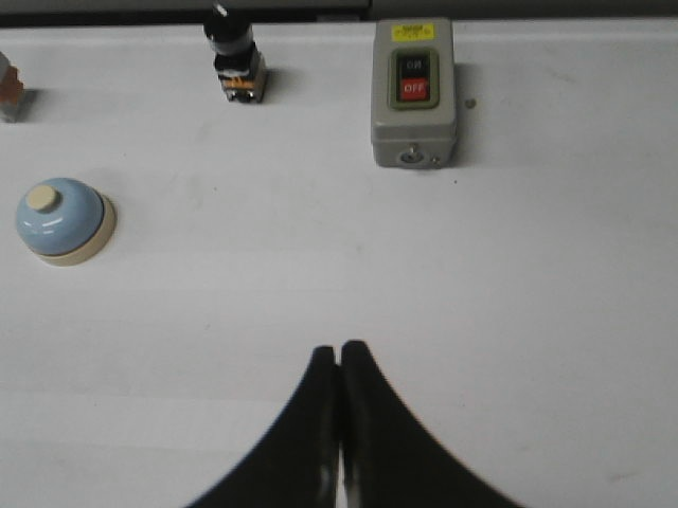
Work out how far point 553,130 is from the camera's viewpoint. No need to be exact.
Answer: 40 cm
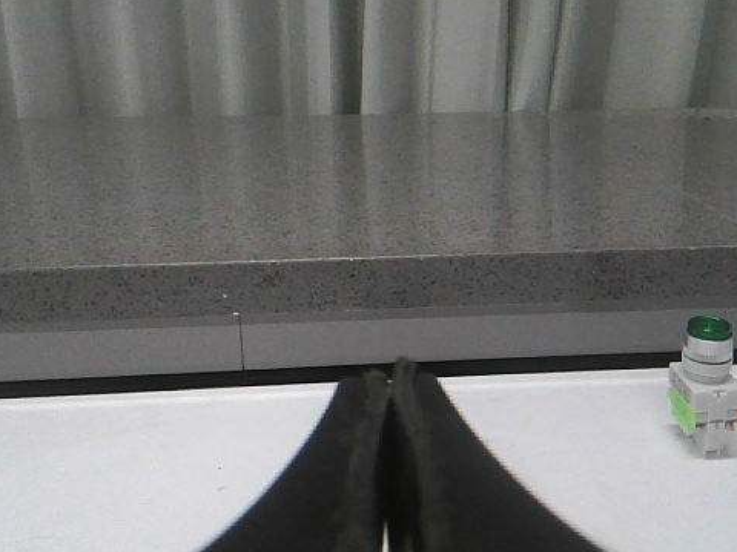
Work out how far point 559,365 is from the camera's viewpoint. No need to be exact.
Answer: 57 cm
